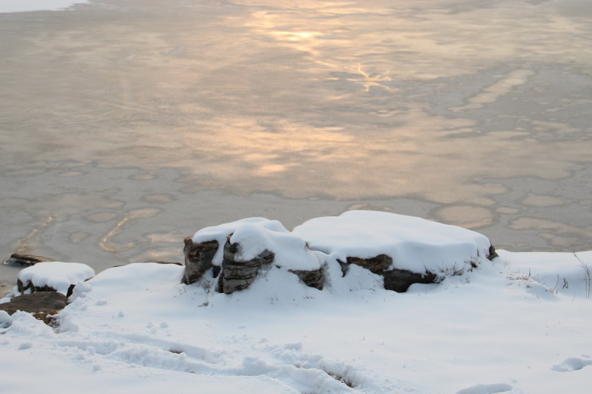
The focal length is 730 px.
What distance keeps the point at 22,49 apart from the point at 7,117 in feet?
17.1

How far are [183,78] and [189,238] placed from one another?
8.28 m

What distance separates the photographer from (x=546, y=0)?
21.4m

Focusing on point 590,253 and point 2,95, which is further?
point 2,95

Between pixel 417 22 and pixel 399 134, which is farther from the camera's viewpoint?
pixel 417 22

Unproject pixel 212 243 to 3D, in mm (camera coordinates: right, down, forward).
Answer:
(-631, 352, 5612)

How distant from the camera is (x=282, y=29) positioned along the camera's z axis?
17.9m

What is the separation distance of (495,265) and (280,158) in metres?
4.12

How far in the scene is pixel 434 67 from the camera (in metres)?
14.0

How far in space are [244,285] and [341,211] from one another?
269 cm

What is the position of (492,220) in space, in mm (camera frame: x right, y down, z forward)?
(2038, 240, 7583)

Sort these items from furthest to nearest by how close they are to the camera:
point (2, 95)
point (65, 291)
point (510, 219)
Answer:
point (2, 95) → point (510, 219) → point (65, 291)

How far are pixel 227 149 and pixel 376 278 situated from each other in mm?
4777

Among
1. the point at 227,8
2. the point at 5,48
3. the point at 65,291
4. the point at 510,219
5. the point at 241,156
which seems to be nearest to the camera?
the point at 65,291

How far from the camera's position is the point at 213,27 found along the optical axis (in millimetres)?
18311

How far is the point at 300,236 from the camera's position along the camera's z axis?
5.81 meters

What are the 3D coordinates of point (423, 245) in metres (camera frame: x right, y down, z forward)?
(0.99, 0.38, 5.68)

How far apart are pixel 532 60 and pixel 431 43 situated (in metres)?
2.50

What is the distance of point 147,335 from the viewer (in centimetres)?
478

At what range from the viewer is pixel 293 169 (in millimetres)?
9098

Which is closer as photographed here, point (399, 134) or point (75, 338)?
point (75, 338)

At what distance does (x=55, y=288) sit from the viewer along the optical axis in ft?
18.7

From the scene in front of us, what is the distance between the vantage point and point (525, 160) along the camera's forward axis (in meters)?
9.23
